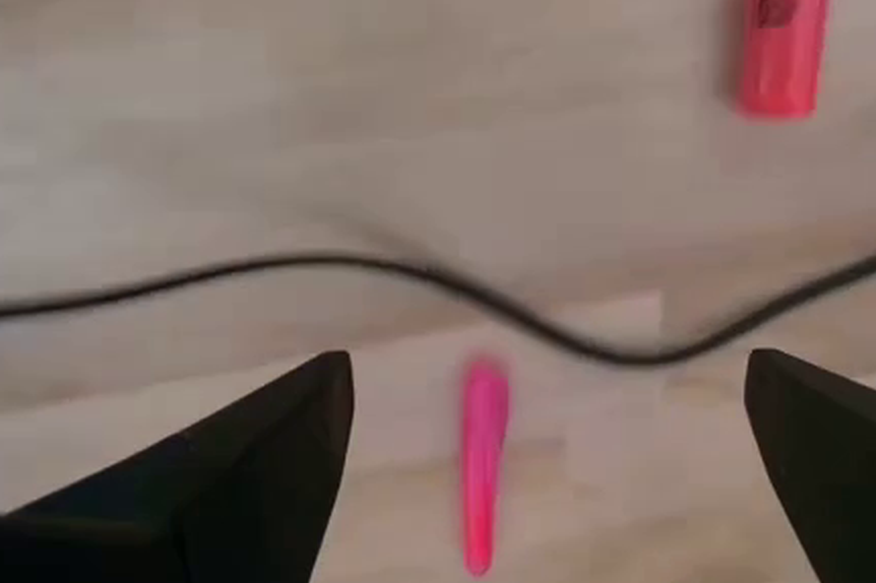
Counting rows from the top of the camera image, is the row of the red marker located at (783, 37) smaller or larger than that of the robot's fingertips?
smaller
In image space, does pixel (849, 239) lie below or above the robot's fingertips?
above
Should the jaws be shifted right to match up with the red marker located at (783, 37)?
yes
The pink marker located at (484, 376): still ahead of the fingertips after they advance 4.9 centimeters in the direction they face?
yes
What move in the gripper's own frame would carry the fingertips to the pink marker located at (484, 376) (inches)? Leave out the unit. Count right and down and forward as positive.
(-0.6, 1.7, 3.2)
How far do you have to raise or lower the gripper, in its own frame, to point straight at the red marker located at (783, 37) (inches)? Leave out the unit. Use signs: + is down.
-2.1
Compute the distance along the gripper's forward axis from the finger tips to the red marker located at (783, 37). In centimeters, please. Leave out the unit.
6.3
